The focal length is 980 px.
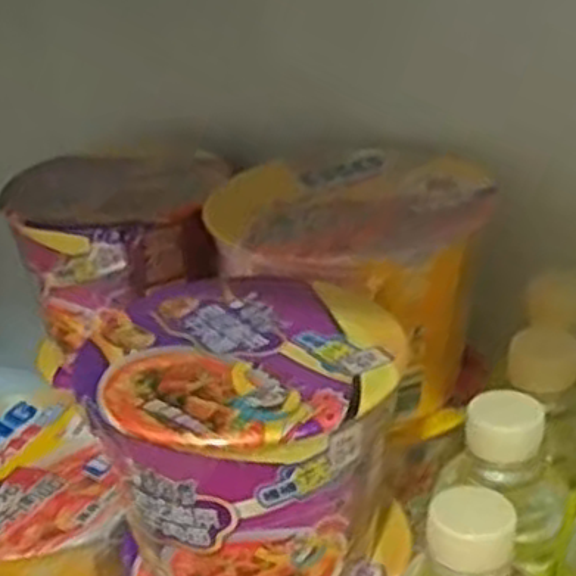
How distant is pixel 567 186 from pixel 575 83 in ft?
0.293

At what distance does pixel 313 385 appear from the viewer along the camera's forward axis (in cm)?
37.6

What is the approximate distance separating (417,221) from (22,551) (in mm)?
248

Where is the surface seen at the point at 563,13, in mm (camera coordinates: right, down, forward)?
(225, -220, 862)

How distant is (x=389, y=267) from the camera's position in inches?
18.08

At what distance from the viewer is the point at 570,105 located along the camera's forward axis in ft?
2.943

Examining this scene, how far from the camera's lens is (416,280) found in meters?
0.470

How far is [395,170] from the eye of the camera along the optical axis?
564 millimetres

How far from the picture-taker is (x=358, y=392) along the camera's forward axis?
0.363m

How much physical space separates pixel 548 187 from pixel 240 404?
62.6 centimetres

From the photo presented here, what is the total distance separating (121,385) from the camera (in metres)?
0.381

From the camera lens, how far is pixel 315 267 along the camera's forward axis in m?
0.461

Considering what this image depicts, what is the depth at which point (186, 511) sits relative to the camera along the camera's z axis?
370 mm

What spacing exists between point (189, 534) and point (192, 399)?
0.054 m

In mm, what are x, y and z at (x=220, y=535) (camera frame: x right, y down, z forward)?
(-26, 96, 372)

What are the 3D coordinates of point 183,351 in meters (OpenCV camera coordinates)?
(-0.043, 0.026, 0.405)

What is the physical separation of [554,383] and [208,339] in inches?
6.46
